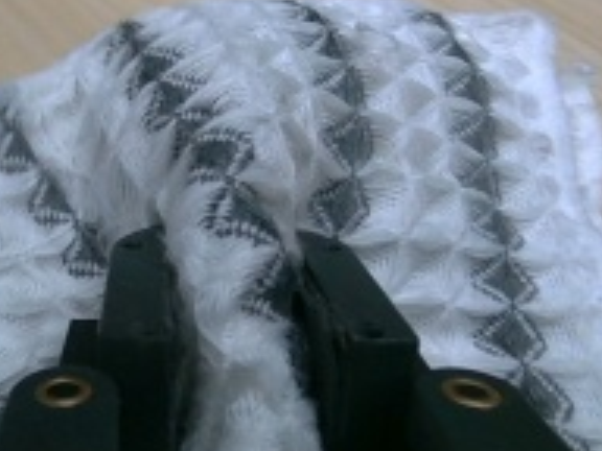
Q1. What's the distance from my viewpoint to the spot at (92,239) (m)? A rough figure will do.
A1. Roughly 0.11 m from the viewpoint.

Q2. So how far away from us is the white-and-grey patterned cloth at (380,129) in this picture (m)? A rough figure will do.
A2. I'd estimate 0.12 m.

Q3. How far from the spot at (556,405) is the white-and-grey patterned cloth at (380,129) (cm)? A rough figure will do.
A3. ~5 cm

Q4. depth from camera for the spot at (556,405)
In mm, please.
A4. 104 mm, roughly.

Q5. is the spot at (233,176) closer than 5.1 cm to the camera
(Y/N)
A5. N

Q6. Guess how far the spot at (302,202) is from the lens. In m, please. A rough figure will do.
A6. Depth: 0.11 m.

